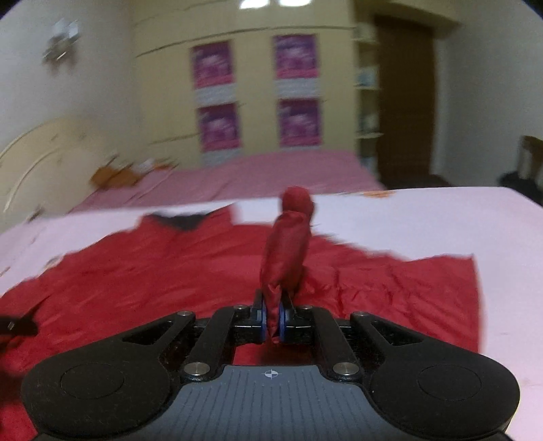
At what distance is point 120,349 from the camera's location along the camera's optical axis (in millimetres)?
60

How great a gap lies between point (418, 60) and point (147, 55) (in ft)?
9.080

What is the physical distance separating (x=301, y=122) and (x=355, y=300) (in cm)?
222.5

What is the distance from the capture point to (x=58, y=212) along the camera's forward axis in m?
1.156

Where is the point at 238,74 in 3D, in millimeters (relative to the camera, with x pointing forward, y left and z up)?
(1908, 324, 1431)

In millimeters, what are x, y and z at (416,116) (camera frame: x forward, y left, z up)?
(2248, -1542, 1310)

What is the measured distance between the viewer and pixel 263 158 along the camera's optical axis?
1767 mm

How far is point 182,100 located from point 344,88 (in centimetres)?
148.1

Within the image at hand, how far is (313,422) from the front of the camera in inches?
1.73

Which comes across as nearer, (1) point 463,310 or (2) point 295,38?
(1) point 463,310

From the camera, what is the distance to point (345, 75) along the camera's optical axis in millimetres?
1872

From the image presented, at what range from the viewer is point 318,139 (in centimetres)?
220.4

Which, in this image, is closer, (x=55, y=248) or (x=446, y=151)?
(x=55, y=248)

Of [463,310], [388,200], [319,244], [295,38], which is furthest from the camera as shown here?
[295,38]

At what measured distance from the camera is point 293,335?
9.3cm

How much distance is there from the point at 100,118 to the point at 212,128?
103.7 cm

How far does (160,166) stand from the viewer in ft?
7.247
